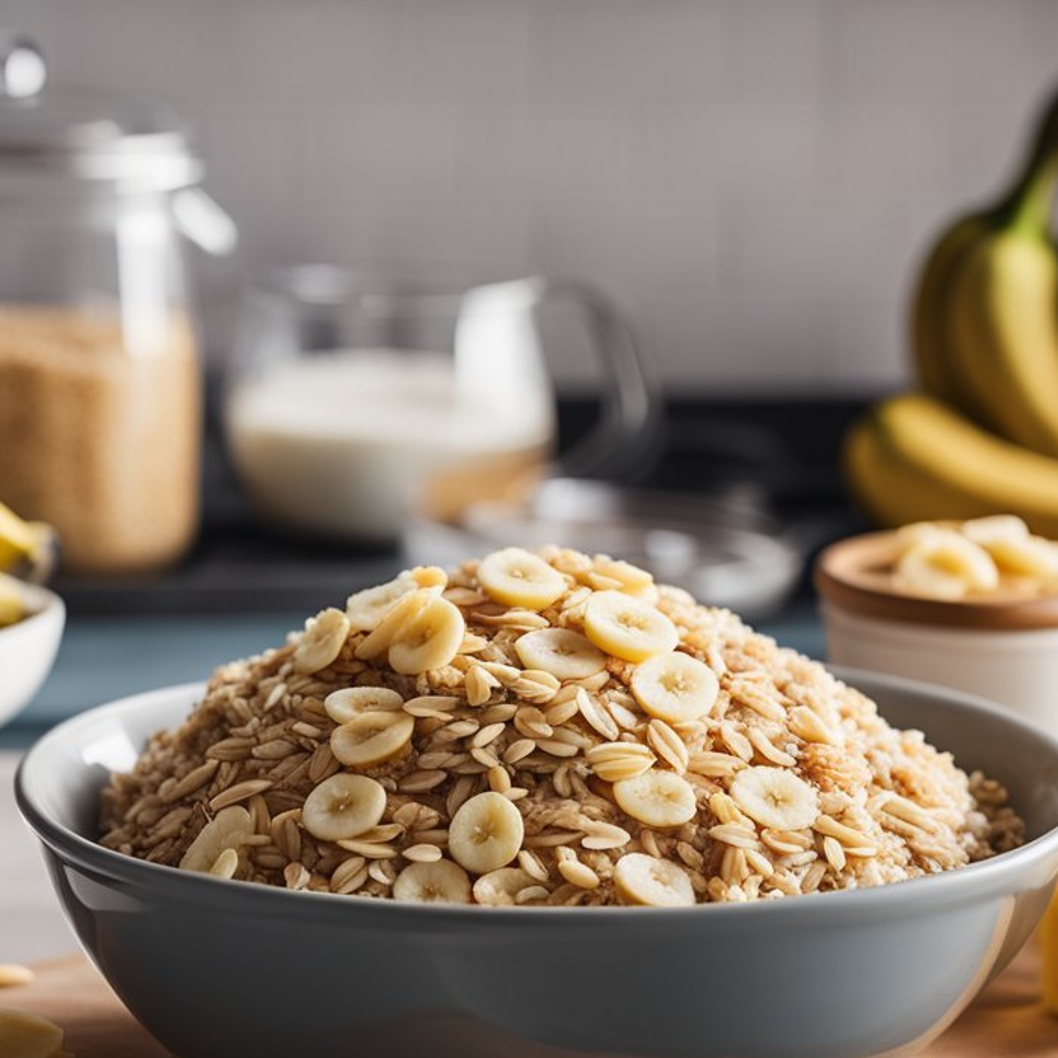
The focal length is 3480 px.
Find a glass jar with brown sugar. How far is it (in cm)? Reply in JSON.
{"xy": [11, 307], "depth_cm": 145.4}
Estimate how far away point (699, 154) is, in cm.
186.5
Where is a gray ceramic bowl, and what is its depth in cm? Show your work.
Position in the image: (555, 971)
Endpoints: (106, 971), (1017, 949)
Size in the image = √((1017 - 106)² + (971 - 949)²) = 911 px
Actual size ≈ 20.9 cm
Depth = focal length · actual size / size in the image = 3480 · 20.9 / 911 = 79.8 cm
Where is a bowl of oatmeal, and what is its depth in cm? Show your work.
Position in the image: (547, 866)
Endpoints: (47, 859), (1054, 866)
Size in the image = √((1054 - 47)² + (866 - 859)²) = 1007 px
Actual size ≈ 23.6 cm
Depth = focal length · actual size / size in the image = 3480 · 23.6 / 1007 = 81.6 cm
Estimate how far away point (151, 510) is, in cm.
148.8
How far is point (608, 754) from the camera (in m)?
0.81
